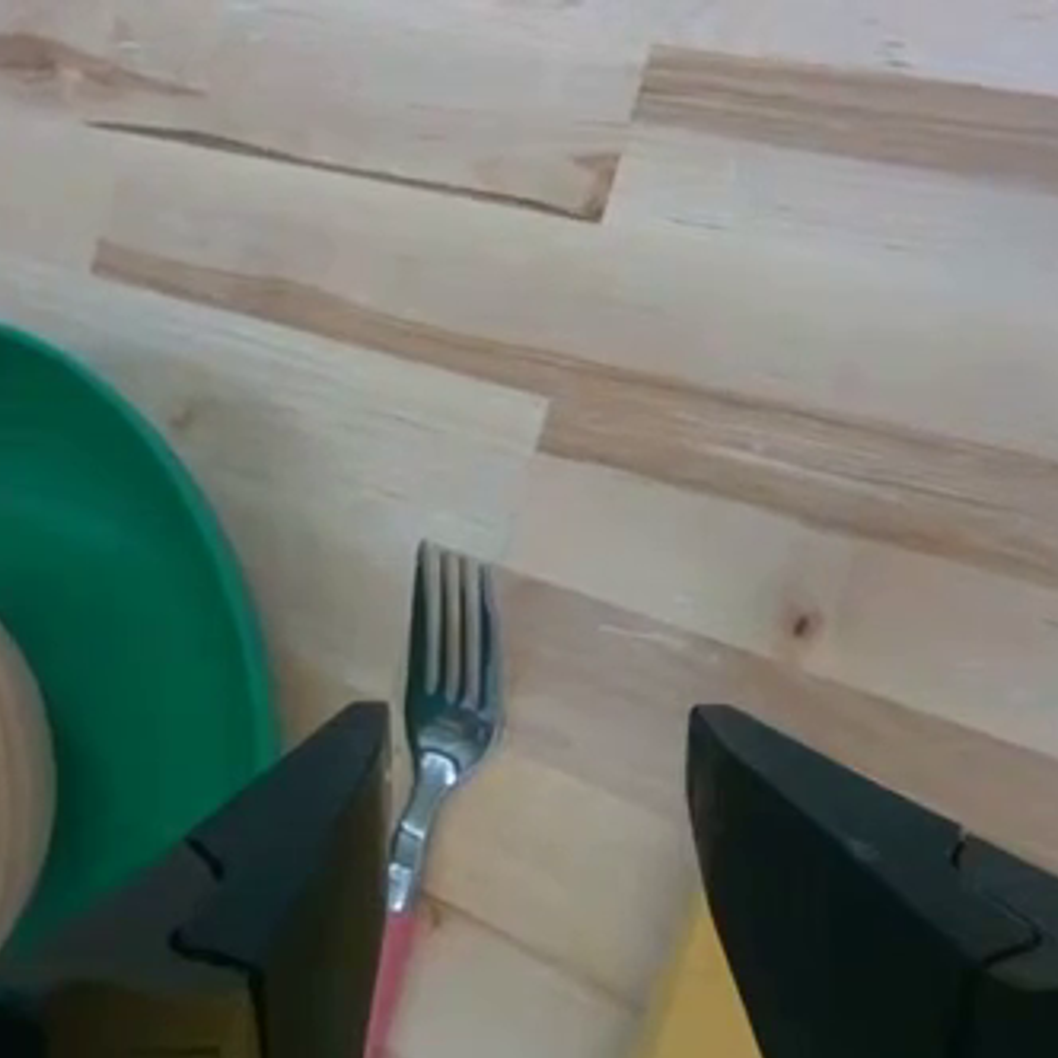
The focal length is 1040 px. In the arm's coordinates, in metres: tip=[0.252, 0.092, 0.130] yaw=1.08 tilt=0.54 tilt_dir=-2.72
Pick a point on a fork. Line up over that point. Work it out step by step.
Fork: at (454, 623)
Going straight down, the gripper lands at: (781, 634)
Gap right in the picture ≈ -0.081 m
Gap up in the picture ≈ 0.000 m
Picture right, in the arm's axes = (cos(yaw), sin(yaw)) = (cos(1.08), sin(1.08)) = (0.471, 0.882)
Picture up, in the arm's axes = (-sin(yaw), cos(yaw)) = (-0.882, 0.471)
Move = gap right · picture right + gap up · picture up = -0.081 · (0.471, 0.882) + 0.000 · (-0.882, 0.471) = (-0.038, -0.071) m
Goal = tip + move = (0.252, 0.092) + (-0.038, -0.071) = (0.214, 0.021) m
Distance to move = √((-0.038)² + (-0.071)²) = 0.081 m
Lined up before the move (within 0.02 m)? 0.081 ≥ 0.02, so no
